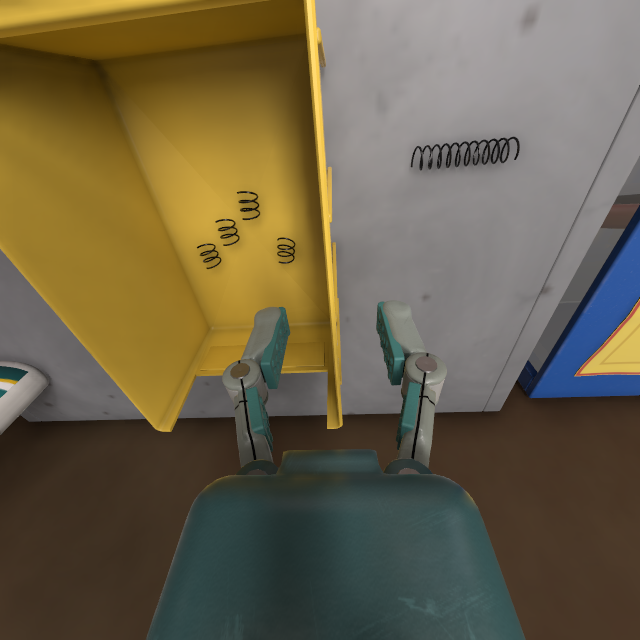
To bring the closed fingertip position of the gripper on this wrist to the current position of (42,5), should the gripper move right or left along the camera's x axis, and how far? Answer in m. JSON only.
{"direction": "left", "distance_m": 0.088}

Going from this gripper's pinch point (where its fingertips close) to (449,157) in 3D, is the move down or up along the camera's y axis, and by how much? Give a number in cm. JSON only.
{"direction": "up", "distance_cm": 11.7}

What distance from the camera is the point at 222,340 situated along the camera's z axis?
0.981ft

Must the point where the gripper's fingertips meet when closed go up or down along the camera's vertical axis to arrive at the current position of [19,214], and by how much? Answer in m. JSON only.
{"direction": "up", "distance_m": 0.055}

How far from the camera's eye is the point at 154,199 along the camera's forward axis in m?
0.227

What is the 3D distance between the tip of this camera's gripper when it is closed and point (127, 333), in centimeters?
15.9

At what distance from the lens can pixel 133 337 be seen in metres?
0.201

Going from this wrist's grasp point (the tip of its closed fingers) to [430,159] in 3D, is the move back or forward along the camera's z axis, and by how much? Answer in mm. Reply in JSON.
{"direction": "forward", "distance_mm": 86}

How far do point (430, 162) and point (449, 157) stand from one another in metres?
0.013

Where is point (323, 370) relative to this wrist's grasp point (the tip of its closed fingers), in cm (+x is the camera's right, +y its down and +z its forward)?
(-0.2, 4.2, 13.7)

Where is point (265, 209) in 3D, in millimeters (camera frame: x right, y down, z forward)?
(-45, -91, 231)

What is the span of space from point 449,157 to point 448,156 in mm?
14

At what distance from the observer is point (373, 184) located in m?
0.220

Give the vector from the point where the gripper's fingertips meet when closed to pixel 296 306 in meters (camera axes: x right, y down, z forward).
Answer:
(-0.030, -0.019, 0.172)

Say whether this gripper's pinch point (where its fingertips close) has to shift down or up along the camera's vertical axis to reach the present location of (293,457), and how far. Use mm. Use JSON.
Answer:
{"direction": "down", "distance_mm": 26}

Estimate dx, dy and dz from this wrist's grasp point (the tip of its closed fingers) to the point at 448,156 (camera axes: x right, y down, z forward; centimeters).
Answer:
(8.9, -12.4, 8.5)

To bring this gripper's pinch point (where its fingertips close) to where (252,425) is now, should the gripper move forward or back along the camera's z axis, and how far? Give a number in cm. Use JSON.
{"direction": "back", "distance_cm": 4.0}

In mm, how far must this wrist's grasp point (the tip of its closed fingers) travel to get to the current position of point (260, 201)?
156
